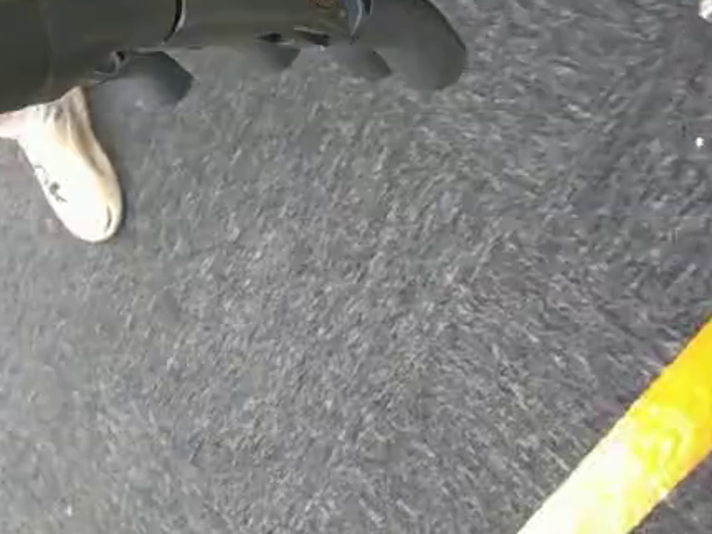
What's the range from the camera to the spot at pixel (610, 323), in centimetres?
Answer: Around 59.2 cm
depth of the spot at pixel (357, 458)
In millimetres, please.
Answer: Around 729 mm
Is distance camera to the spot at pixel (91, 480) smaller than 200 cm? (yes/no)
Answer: Yes
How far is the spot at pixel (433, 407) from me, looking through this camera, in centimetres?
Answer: Around 67.9 cm
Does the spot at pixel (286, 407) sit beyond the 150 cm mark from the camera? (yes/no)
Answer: No
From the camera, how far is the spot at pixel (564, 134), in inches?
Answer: Around 24.4 in
